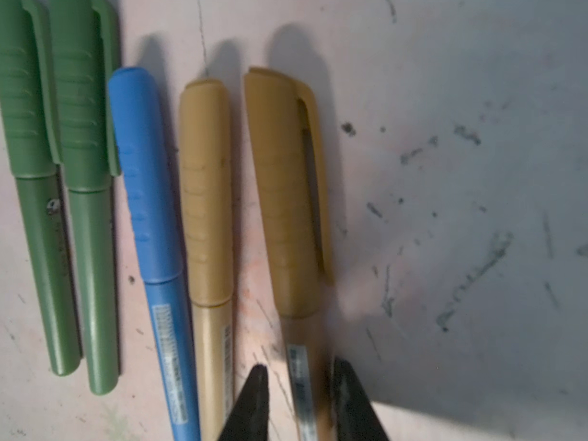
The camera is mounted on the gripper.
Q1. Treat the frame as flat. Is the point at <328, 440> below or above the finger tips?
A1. below

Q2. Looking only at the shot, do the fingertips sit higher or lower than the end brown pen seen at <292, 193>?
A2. lower

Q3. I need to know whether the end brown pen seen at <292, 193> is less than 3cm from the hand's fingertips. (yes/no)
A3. no

